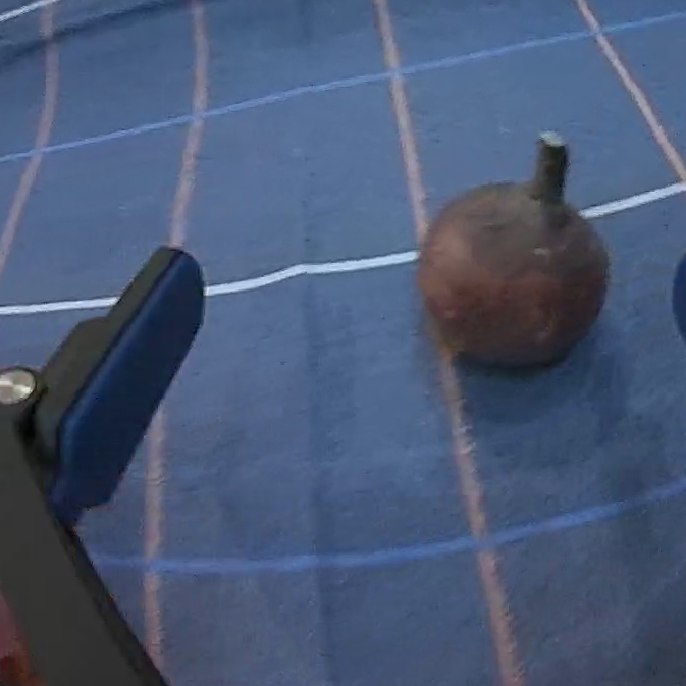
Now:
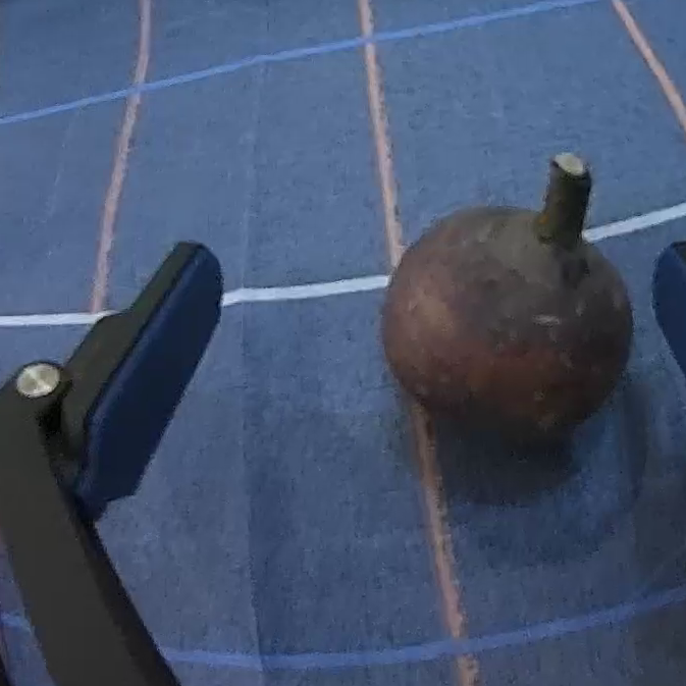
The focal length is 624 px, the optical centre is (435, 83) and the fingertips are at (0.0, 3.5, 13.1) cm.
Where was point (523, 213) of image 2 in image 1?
[519, 184]
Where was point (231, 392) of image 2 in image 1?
[294, 343]
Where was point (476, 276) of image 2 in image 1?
[483, 224]
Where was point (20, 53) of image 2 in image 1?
[82, 87]
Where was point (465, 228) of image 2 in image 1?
[474, 199]
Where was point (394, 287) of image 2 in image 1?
[422, 256]
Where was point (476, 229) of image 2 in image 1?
[483, 197]
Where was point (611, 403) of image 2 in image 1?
[599, 326]
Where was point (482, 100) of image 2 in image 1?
[490, 118]
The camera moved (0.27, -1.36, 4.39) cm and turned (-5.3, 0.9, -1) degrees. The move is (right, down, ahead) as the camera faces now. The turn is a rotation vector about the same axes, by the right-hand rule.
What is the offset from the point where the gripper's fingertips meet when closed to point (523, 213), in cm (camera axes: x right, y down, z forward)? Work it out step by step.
Match in image 1: (519, 184)
Lens distortion: small
Corrected for the turn = (519, 184) rotated by (5.3, -0.9, 1) degrees = (507, 127)
Shift in y = 127 − 213 = -86 px
Pixels from centre = 127 − 83 = 44 px
Depth = (focal length × move down − pixels from centre × move ahead) ÷ shift = (624 × (-1.36) − 44 × 4.39) ÷ (-86) = (-848.64 − 193.16) ÷ (-86) = -1041.8 ÷ (-86) = 12.1 cm
Right of the camera = (x − centre x) × depth ÷ focal length = (523 − 435) × 12.1 ÷ 624 = 1.7 cm
Down from the camera = (y − centre y) × depth ÷ focal length = (213 − 83) × 12.1 ÷ 624 = 2.5 cm
From the fingertips = (right, down, depth) − fingertips = (1.7, 2.5, 12.1) − (0.0, 3.5, 13.1) = (1.7, -1.0, -1.0) cm
Would closing now pinch that exact spot? maybe
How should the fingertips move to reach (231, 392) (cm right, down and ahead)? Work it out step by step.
Match in image 1: (294, 343)
Lens distortion: too large to triangulate
Estimated depth ≈ 13.1 cm
Right of the camera ≈ -4.9 cm
Down from the camera ≈ 7.4 cm
From the fingertips = (right, down, depth) − fingertips = (-4.9, 7.4, 13.1) − (0.0, 3.5, 13.1) = (-4.9, 3.9, 0.0) cm
Would closing now pinch that exact spot? no
